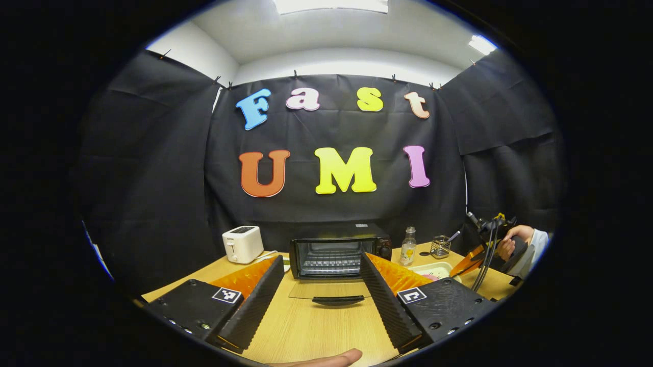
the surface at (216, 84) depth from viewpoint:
749 mm
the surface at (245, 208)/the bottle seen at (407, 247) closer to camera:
the bottle seen at (407, 247)
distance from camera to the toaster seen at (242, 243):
569 mm
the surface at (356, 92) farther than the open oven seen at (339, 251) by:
295 mm
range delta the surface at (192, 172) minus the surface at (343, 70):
-289 mm
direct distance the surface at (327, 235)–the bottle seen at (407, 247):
312 mm
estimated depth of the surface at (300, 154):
893 mm
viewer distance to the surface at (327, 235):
511 mm
